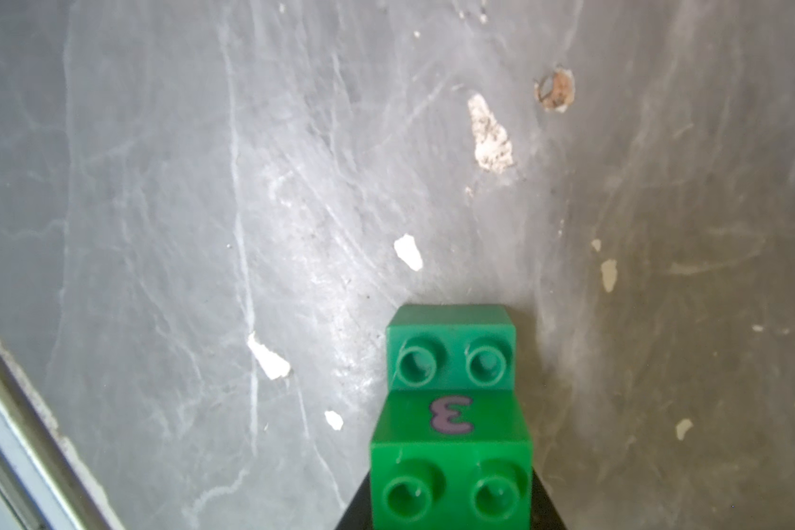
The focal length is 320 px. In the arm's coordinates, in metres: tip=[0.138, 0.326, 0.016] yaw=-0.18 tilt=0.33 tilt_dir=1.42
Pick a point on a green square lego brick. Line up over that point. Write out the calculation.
Green square lego brick: pixel (450, 346)
Going straight down, the gripper lands at: (448, 445)
Gap right in the image ≈ 0.000 m
Gap up in the image ≈ 0.039 m
Image right, in the arm's axes = (cos(yaw), sin(yaw)) = (cos(-0.18), sin(-0.18)) = (0.984, -0.179)
Image up, in the arm's axes = (-sin(yaw), cos(yaw)) = (0.179, 0.984)
Move = gap right * image right + gap up * image up = 0.000 * (0.984, -0.179) + 0.039 * (0.179, 0.984) = (0.007, 0.038) m
New position = tip + move = (0.138, 0.326) + (0.007, 0.038) = (0.145, 0.364) m
Length of the move = sqrt(0.007^2 + 0.038^2) = 0.039 m
Lined up before the move (within 0.02 m)? 0.039 >= 0.02, so no
